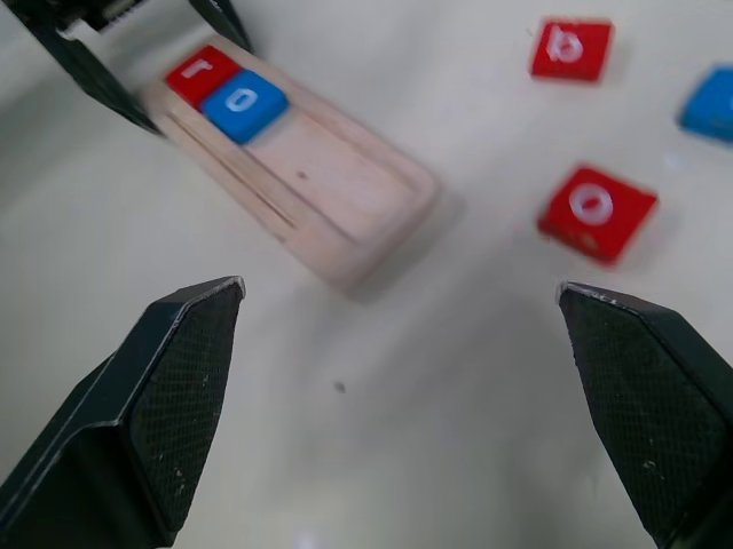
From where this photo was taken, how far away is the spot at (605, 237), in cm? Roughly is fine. approx. 15cm
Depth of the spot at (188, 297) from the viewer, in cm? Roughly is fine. approx. 8cm
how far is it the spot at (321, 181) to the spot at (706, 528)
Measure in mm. approx. 175mm
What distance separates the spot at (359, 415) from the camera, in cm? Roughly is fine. approx. 15cm
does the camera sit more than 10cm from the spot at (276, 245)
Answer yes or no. yes
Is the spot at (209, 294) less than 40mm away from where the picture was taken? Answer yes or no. no
